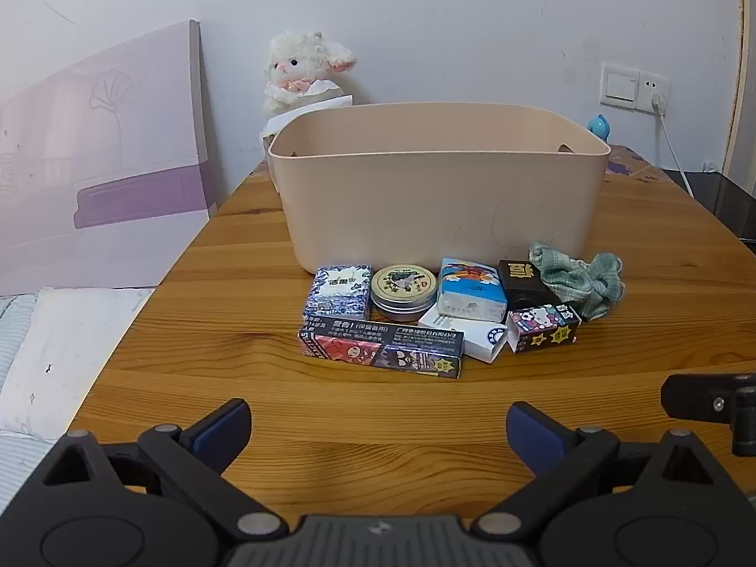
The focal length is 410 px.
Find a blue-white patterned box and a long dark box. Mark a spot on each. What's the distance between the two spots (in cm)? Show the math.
Blue-white patterned box: pixel (339, 290), depth ≈ 31.6 cm
Long dark box: pixel (380, 346), depth ≈ 26.6 cm
Gap in the image plane ≈ 5.0 cm
Depth gap = 31.6 − 26.6 = 5.0 cm
Distance = √(gap in the image plane² + depth gap²) = √(5.0² + 5.0²) = 7.1 cm
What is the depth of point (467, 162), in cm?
28.1
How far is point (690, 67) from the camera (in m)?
0.57
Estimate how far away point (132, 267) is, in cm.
80.8
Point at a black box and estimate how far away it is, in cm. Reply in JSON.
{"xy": [523, 279], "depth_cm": 29.9}
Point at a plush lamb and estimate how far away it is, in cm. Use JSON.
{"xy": [303, 73], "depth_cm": 58.2}
